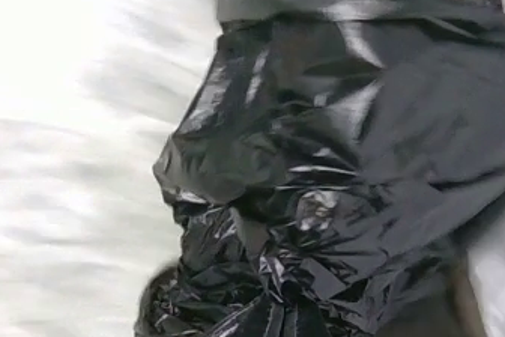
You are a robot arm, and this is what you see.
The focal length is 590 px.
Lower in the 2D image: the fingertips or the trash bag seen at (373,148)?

The fingertips are lower in the 2D image.

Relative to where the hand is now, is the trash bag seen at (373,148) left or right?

Right, that's it.

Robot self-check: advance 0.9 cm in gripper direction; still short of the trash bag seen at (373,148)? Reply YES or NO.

YES

